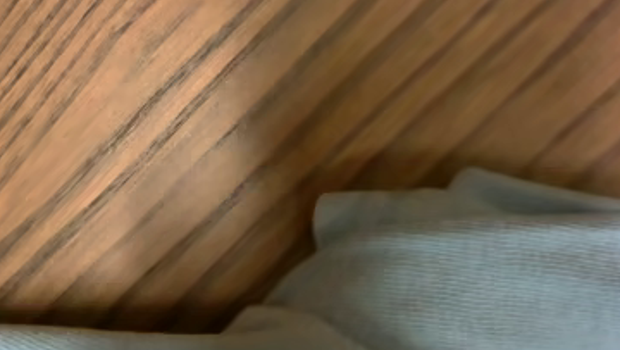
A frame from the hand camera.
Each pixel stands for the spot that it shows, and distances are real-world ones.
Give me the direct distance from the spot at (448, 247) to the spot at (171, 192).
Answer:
5.6cm.
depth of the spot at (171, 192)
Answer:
11.5cm.
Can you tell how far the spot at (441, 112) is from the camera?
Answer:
11.6cm.
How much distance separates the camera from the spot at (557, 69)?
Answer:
11.6cm.
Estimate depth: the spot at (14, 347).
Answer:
10.3cm.
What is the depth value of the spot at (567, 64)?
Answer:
11.6cm.
